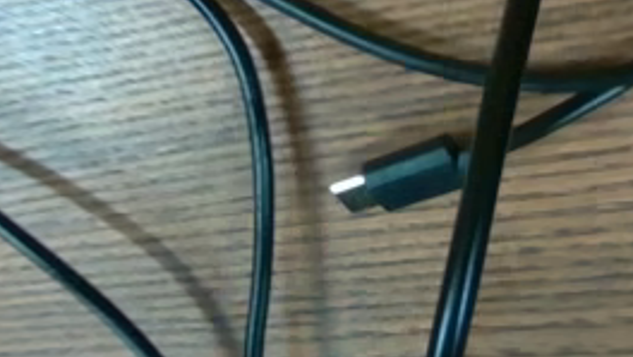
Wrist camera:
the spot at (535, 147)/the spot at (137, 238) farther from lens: The spot at (137, 238)
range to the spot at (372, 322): 0.143 m
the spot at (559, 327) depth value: 0.133 m
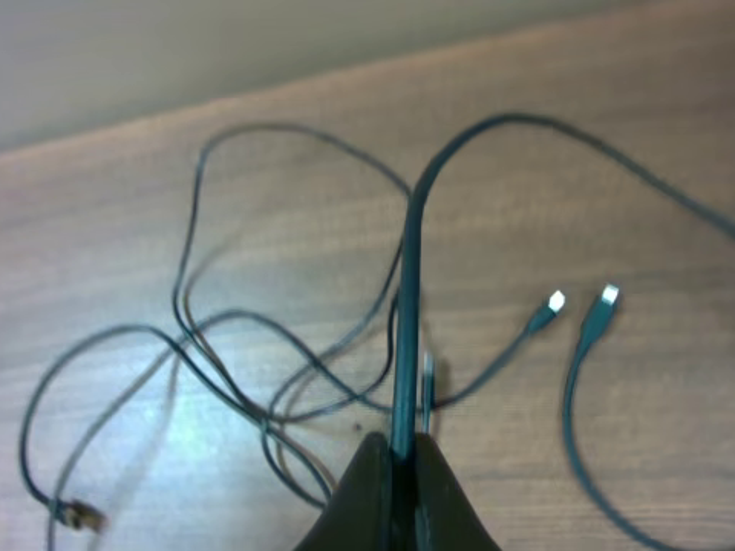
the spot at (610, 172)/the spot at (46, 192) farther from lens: The spot at (46, 192)
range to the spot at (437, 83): 0.392 m
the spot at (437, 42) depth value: 0.416 m
